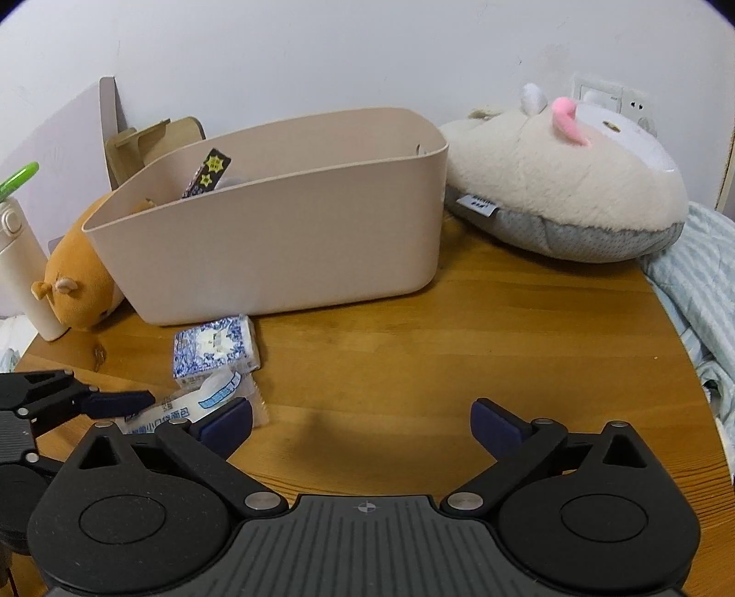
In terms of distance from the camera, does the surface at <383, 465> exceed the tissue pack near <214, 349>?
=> No.
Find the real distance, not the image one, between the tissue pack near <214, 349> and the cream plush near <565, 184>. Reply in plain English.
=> The straight-line distance between the tissue pack near <214, 349> and the cream plush near <565, 184> is 11.2 inches.
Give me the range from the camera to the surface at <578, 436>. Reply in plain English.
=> The scene depth at the surface at <578, 436> is 3.1 inches.
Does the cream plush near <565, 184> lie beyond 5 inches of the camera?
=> Yes.
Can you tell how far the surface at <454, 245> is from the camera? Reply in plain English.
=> The picture puts the surface at <454, 245> at a depth of 12.6 inches.
